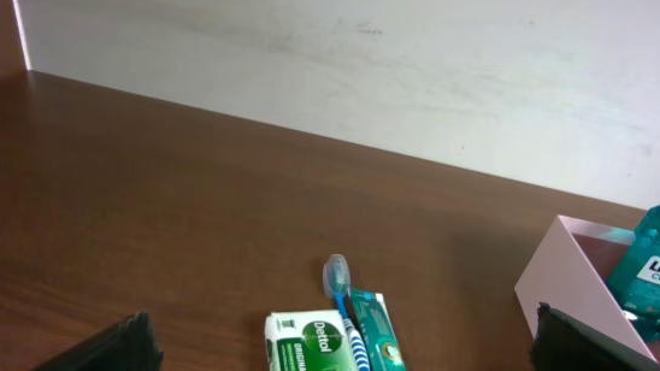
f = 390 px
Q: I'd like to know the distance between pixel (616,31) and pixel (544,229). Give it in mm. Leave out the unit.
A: 279
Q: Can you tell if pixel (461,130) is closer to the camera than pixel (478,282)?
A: no
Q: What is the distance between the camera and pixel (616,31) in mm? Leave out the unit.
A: 500
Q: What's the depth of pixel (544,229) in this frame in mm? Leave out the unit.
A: 502
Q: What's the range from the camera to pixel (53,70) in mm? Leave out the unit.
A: 644
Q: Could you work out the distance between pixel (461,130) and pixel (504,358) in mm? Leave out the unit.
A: 368
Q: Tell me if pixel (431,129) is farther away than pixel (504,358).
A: yes
